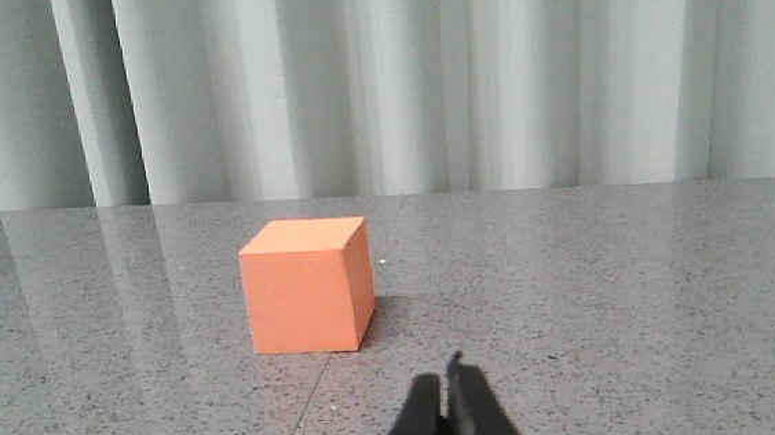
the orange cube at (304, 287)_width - 8.1 cm
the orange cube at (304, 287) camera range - 37.7 cm
